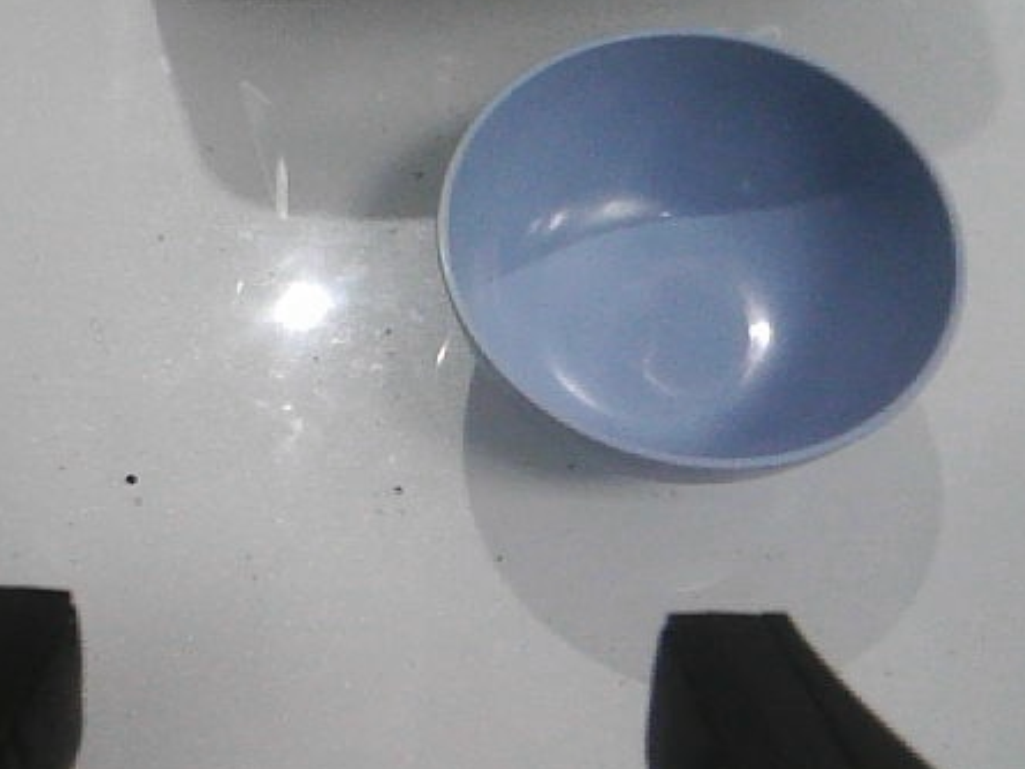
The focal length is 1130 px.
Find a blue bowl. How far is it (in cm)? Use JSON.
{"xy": [696, 245], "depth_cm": 35.3}
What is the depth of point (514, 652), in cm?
30.6
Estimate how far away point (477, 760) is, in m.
0.294
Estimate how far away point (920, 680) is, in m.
0.300
